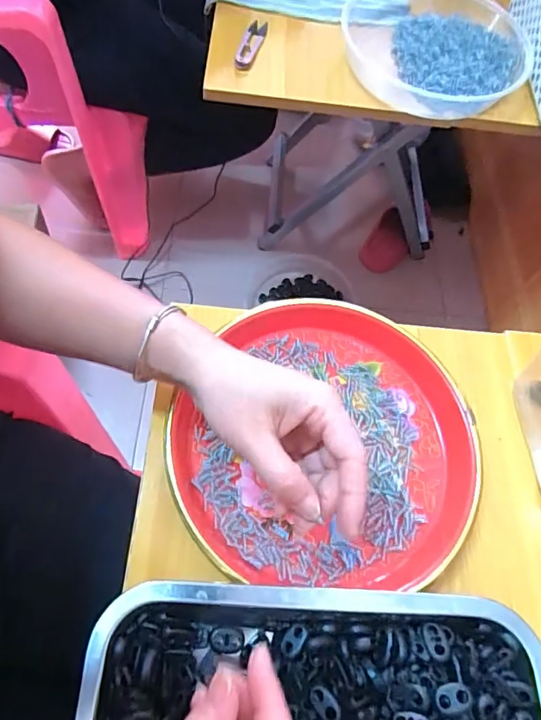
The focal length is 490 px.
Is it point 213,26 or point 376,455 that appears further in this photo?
point 213,26

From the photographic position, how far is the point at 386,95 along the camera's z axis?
1.931 ft

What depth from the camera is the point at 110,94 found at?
31.39 inches

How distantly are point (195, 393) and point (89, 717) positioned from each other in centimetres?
17.9

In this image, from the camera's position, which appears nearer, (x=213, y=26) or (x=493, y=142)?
(x=213, y=26)

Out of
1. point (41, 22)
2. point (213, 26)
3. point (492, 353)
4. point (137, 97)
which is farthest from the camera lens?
point (137, 97)

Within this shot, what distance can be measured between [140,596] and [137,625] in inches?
0.76

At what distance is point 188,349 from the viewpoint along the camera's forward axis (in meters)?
0.288

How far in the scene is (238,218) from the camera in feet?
3.709

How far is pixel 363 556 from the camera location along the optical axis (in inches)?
13.71

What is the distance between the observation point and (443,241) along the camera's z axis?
127.9cm

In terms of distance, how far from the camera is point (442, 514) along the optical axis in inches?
14.75

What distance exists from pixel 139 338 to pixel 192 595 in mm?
156

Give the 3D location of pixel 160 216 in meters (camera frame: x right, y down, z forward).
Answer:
(-0.244, -0.317, 1.052)

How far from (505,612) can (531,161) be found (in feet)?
3.533

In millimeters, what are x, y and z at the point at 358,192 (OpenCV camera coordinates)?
(244, -468, 1355)

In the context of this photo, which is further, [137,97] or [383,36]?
[137,97]

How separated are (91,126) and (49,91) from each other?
97mm

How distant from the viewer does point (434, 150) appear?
119.2 cm

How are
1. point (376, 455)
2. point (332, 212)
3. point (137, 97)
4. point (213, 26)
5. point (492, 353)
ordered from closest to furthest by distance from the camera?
point (376, 455) < point (492, 353) < point (213, 26) < point (137, 97) < point (332, 212)

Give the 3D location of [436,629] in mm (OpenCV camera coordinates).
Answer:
(100, 163, 314)

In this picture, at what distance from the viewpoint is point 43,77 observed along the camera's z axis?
2.354ft
